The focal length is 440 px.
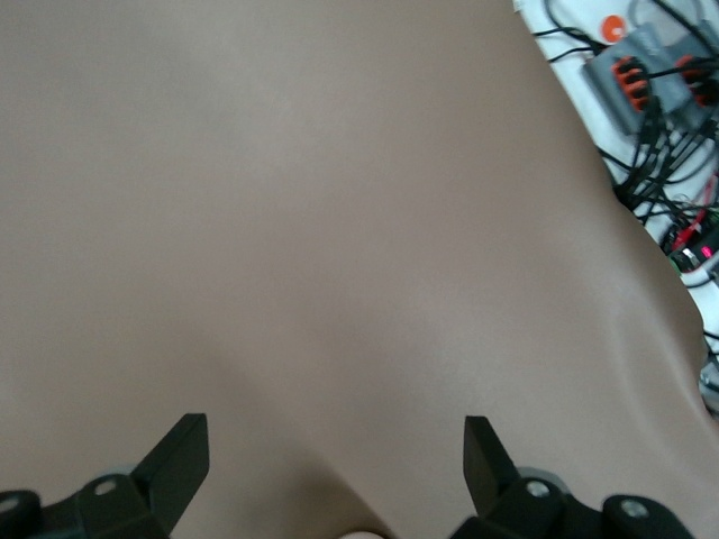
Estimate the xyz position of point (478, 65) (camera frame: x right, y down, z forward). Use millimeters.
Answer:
(122, -221, 459)

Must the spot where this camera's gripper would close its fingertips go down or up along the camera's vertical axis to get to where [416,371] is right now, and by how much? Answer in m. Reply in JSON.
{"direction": "down", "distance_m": 0.050}

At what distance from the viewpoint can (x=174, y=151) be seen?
1.451 ft

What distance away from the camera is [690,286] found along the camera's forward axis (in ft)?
1.717

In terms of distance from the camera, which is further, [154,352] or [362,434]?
[362,434]

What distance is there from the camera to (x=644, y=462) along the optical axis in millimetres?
554

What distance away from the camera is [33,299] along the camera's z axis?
0.450 metres

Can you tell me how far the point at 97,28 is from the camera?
418 mm

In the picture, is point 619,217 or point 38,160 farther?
point 619,217

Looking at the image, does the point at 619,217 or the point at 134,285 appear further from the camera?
the point at 619,217

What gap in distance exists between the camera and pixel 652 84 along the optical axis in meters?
0.460

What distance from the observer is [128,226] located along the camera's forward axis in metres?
0.449

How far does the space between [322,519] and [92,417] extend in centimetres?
28.9

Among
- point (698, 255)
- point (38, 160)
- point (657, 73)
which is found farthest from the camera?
point (698, 255)

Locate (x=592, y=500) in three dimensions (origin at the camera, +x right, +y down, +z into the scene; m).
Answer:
(0.295, 0.290, 0.554)

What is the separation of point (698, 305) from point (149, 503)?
61.8cm

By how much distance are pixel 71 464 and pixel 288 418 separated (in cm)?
24.4

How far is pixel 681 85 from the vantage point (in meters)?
0.461

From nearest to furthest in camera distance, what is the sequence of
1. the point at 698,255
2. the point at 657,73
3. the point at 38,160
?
the point at 38,160 < the point at 657,73 < the point at 698,255

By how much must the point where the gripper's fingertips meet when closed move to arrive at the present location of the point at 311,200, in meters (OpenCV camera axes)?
(-0.044, -0.141, 0.299)

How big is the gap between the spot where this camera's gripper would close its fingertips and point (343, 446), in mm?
373

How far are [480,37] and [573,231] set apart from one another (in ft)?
0.777

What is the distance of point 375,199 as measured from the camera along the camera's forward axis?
0.470 m

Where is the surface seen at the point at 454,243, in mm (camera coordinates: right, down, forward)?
(102, -35, 486)

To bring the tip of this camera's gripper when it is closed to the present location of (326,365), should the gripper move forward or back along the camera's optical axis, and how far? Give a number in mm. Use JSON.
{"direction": "forward", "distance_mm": 328}

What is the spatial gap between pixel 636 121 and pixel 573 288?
193mm

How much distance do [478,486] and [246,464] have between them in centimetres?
43.0
